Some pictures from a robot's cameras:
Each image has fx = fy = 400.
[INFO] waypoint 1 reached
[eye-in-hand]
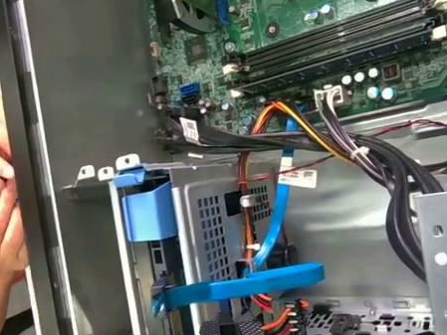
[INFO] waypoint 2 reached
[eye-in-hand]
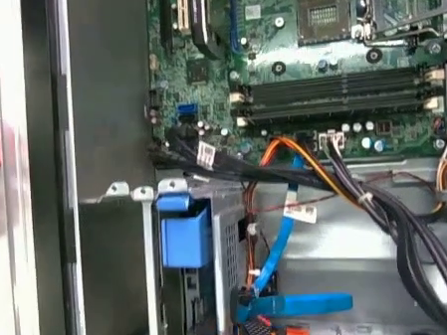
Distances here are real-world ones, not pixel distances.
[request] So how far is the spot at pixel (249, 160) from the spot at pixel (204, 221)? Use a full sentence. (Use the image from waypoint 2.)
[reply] The 3D distance between the spot at pixel (249, 160) and the spot at pixel (204, 221) comes to 13.8 cm.
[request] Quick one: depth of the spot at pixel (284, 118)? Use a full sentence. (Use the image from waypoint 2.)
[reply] From where the picture was taken, the spot at pixel (284, 118) is about 32.0 cm away.
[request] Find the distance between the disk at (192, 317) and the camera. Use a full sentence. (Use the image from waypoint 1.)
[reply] Measured from the camera, the disk at (192, 317) is 20.8 cm away.
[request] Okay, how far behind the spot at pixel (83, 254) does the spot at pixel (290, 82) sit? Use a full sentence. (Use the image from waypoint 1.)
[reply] Seen from the camera, the spot at pixel (290, 82) lies further off than the spot at pixel (83, 254) by about 4.6 cm.
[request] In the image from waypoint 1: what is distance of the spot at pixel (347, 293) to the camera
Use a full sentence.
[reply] From the look of it, the spot at pixel (347, 293) is 31.9 cm from the camera.
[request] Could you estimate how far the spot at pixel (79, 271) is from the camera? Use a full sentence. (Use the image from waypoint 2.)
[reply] The spot at pixel (79, 271) has a depth from the camera of 22.0 cm.
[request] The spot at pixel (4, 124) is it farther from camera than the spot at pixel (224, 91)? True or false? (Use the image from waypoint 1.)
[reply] true
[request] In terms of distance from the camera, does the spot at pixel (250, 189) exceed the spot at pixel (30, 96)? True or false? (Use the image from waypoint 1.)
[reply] true
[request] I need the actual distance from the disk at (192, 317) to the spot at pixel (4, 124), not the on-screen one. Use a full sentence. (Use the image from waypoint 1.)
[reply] The direct distance between the disk at (192, 317) and the spot at pixel (4, 124) works out to 39.4 cm.
